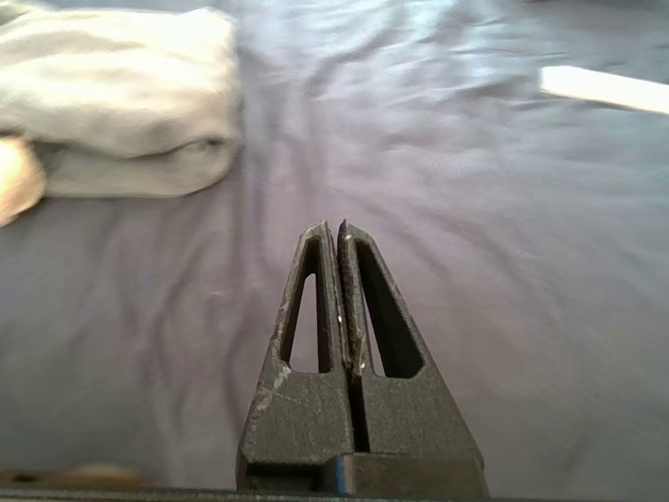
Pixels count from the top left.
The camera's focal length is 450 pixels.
[request] The spot at pixel (x=620, y=49) and the spot at pixel (x=398, y=148): which one is nearer to the camera?
[reply] The spot at pixel (x=398, y=148)
[request] Depth reading at the spot at pixel (x=556, y=384)?
[reply] 33.5 cm
[request] What's the depth of the spot at pixel (x=433, y=424) in this frame?
[reply] 7.9 cm
[request] Can you tell how far the spot at pixel (x=325, y=390) is from the camera?
[reply] 8.3 cm
[request] Give me the range from the camera to the spot at pixel (x=459, y=348).
[reply] 33.9 cm
